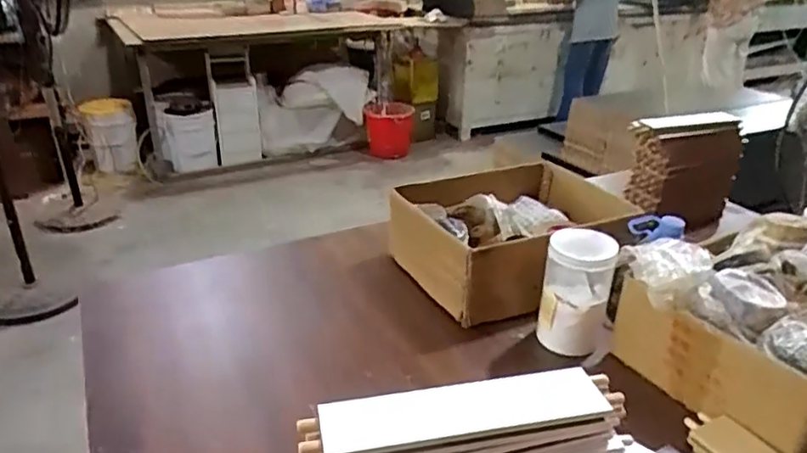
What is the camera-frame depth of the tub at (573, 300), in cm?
79.3
